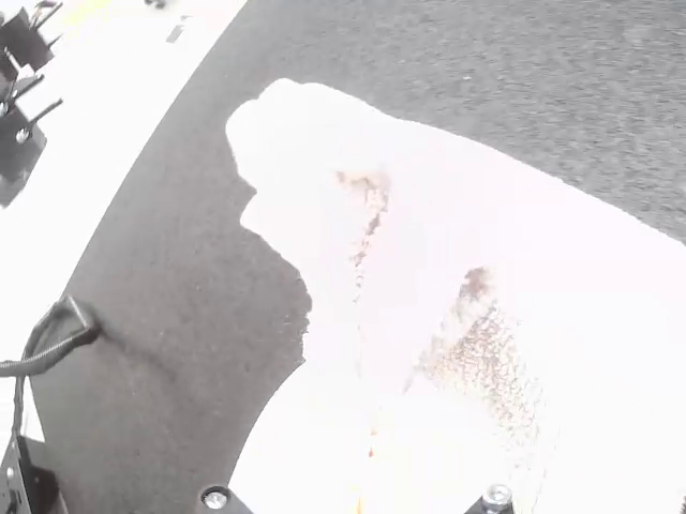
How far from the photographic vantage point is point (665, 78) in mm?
221

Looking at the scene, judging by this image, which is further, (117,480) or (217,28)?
(217,28)

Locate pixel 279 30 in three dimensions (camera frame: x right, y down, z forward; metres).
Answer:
(-0.059, -0.197, 0.453)

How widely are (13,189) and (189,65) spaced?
0.579m

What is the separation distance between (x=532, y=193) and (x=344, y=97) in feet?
0.529

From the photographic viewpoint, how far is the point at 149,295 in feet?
1.389

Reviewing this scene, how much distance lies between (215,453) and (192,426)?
0.100ft

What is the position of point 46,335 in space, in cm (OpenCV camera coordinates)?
(-31.5, 7.0, 53.4)

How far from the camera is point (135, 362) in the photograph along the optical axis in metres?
0.404

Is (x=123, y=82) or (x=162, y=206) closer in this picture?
(x=162, y=206)

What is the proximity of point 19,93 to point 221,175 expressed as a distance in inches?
7.70

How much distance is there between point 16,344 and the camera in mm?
628

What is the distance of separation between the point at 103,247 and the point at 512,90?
0.399 meters

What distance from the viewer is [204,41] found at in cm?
56.2

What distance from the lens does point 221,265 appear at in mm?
376

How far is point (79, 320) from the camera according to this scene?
1.492 feet

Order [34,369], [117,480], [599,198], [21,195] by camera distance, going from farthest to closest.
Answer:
1. [21,195]
2. [117,480]
3. [34,369]
4. [599,198]

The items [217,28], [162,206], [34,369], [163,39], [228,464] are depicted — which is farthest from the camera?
[163,39]

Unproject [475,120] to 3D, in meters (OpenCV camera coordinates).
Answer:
(0.063, -0.075, 0.285)

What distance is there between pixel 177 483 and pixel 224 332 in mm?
101

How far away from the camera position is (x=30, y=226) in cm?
75.4

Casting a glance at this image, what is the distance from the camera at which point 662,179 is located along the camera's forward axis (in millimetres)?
209

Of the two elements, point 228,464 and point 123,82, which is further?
point 123,82
